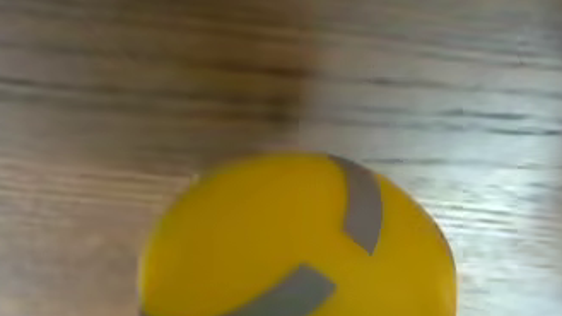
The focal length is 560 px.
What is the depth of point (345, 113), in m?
0.129
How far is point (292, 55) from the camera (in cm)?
11.9
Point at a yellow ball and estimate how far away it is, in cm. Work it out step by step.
Pixel: (296, 270)
Edge pixels: (142, 307), (455, 307)
Span in the image = 455 − 142 = 313 px
Real span ≈ 4.4 cm
Distance from the camera = focal length × real span / span in the image = 560 × 4.4 / 313 = 7.9 cm
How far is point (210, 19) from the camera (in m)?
0.113
